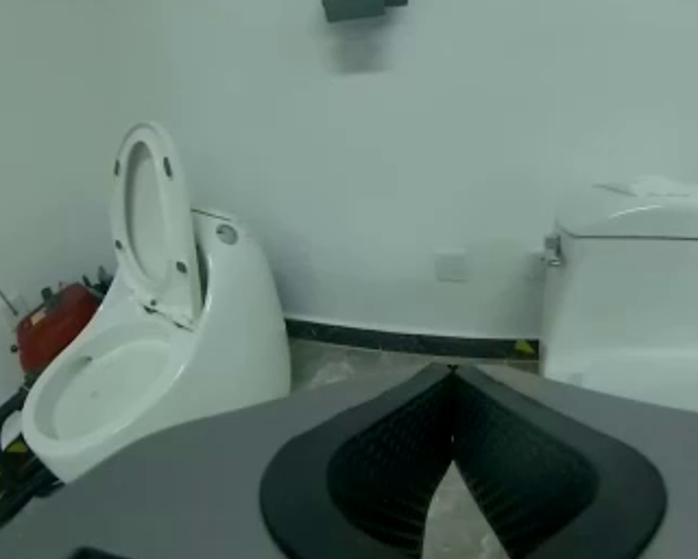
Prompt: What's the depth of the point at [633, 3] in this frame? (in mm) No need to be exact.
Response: ~348 millimeters

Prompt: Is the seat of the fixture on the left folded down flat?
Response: No, it's raised.

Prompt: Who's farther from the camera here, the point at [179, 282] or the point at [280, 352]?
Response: the point at [280, 352]

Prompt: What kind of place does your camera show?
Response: A room with toilets in it

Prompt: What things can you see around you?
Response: I can see two white toilets, a red object on the left, a wall plate, a dark fixture high on the wall and my dark gripper fingers.

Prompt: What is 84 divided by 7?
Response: 12

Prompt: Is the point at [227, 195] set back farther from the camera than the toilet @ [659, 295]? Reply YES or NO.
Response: YES

